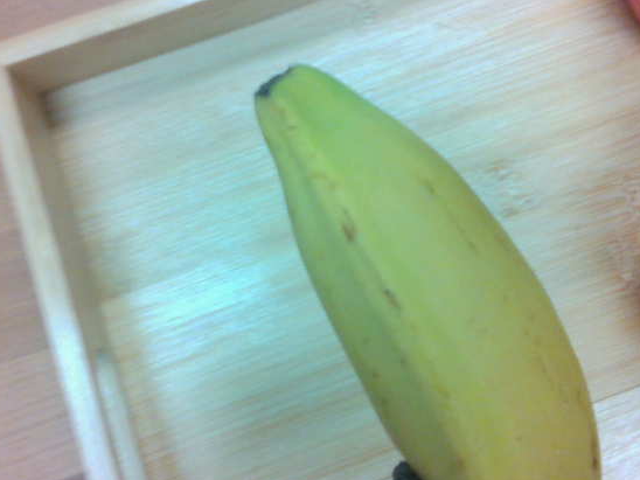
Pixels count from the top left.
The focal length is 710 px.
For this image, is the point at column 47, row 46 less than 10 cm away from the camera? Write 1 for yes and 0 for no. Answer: 0
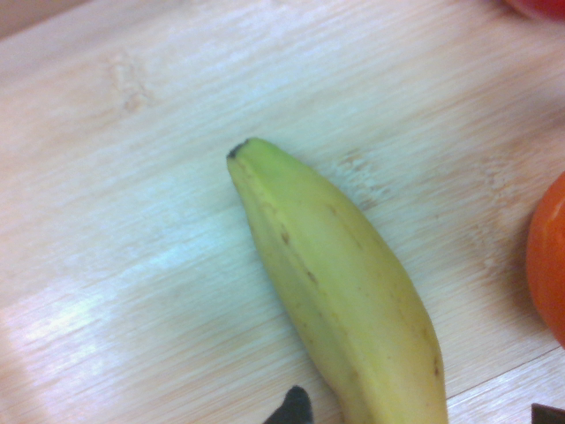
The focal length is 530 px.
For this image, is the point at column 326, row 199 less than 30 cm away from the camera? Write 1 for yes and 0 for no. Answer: 1
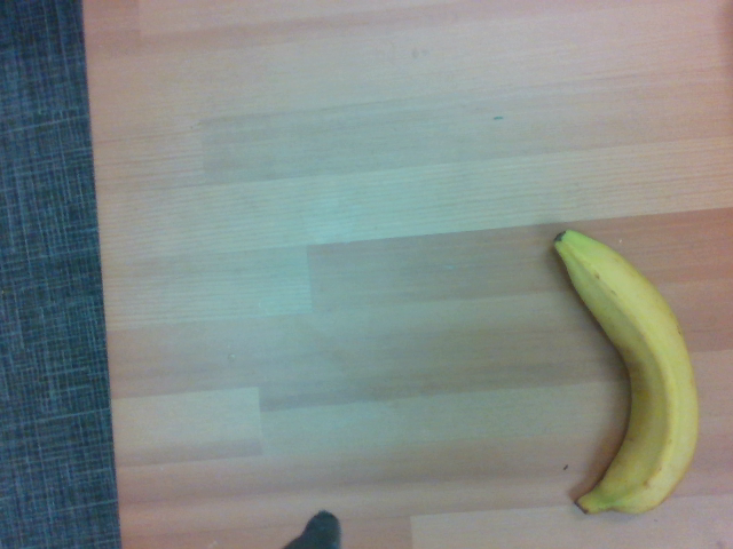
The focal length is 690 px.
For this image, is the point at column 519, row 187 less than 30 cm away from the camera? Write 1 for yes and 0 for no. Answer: 0
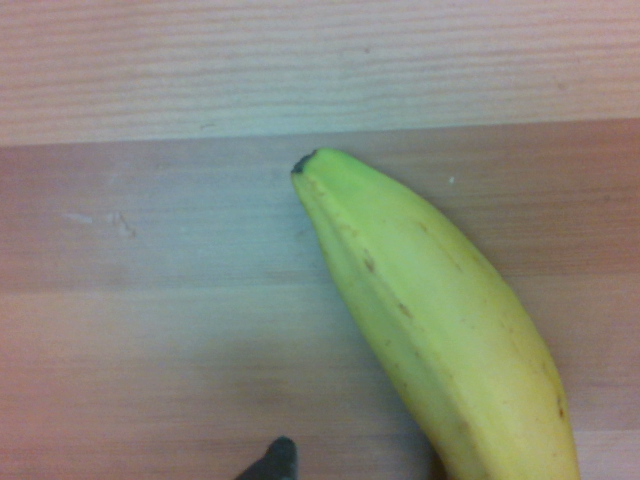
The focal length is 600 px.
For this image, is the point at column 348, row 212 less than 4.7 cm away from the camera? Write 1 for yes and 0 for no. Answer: 0
